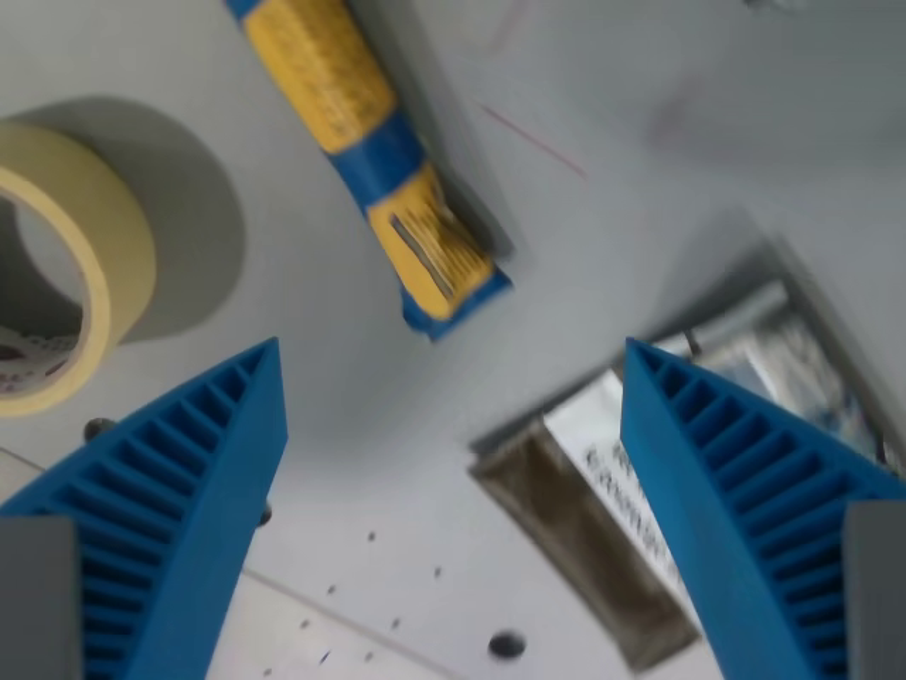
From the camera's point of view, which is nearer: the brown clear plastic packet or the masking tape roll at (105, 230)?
the masking tape roll
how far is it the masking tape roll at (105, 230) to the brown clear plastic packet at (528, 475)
19.0 cm
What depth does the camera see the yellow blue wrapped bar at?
27.0 cm
